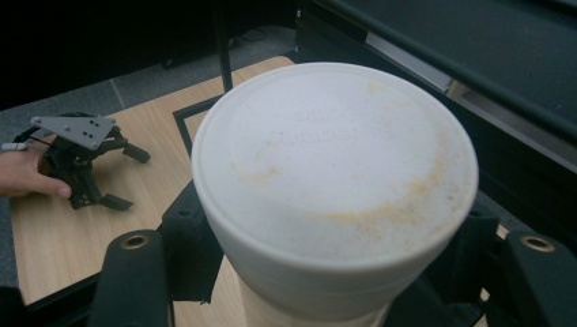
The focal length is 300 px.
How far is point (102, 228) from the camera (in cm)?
41.2
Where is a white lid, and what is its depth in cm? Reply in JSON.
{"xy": [335, 162], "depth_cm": 6.4}
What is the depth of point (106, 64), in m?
1.253
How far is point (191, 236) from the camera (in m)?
0.073
